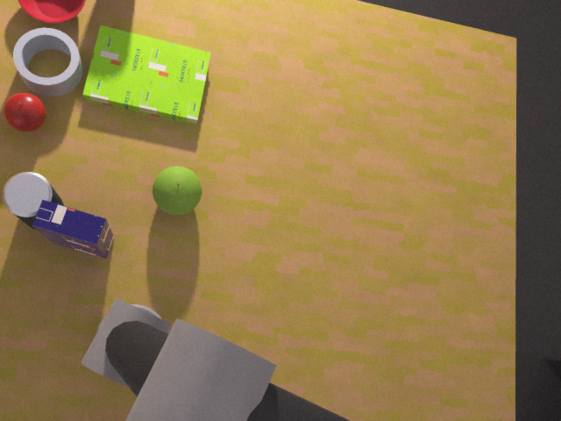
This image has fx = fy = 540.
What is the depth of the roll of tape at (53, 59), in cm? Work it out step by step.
Physical size ≈ 9.9 cm
Opposite edges: (20, 76), (76, 48)
Size in pixels = √((76 - 20)² + (76 - 48)²) = 63 px
Distance = focal length × physical size / size in pixels = 540 × 9.9 / 63 = 84.9 cm
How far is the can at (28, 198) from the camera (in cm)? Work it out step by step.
Physical size ≈ 6.3 cm
Opposite edges: (13, 212), (48, 182)
Size in pixels = √((48 - 13)² + (212 - 182)²) = 46 px
Distance = focal length × physical size / size in pixels = 540 × 6.3 / 46 = 74.0 cm
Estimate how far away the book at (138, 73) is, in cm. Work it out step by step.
Physical size ≈ 19.3 cm
Opposite edges: (91, 62), (203, 90)
Size in pixels = √((203 - 91)² + (90 - 62)²) = 115 px
Distance = focal length × physical size / size in pixels = 540 × 19.3 / 115 = 90.6 cm
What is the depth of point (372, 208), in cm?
101.9
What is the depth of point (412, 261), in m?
1.015
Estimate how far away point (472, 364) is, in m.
1.001
